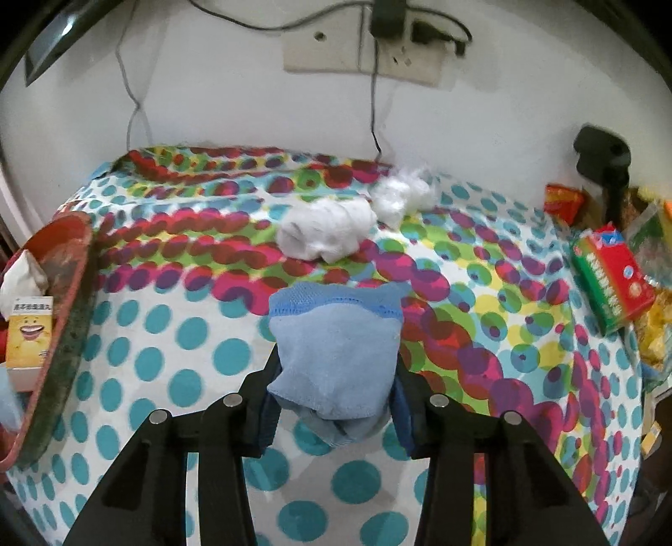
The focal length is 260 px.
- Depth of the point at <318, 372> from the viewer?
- 8.6 centimetres
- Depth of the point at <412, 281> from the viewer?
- 18.2 centimetres
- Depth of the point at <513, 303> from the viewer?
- 17.1 centimetres
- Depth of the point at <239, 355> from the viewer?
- 14.2 centimetres
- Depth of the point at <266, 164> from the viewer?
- 28.5 centimetres
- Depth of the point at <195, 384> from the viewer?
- 12.8 centimetres
